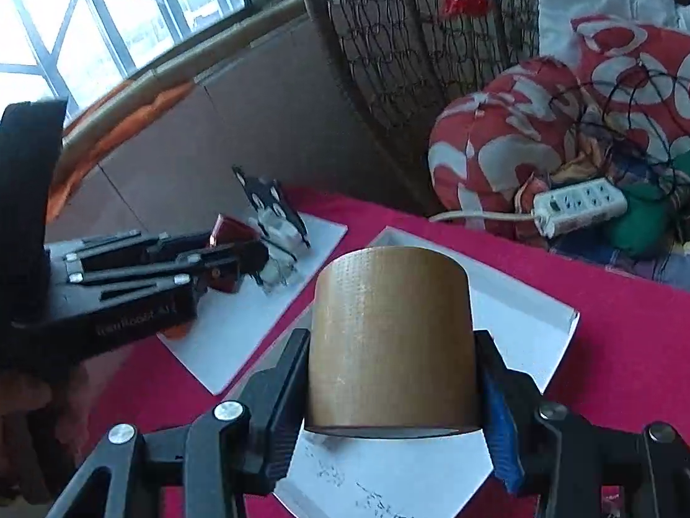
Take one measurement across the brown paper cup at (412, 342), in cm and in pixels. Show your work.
Actual size ≈ 4.4 cm
Opposite edges: (310, 342), (474, 342)
Size in the image = 474 − 310 = 164 px
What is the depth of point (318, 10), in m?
0.428
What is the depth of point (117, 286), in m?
0.129
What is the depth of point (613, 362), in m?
0.321
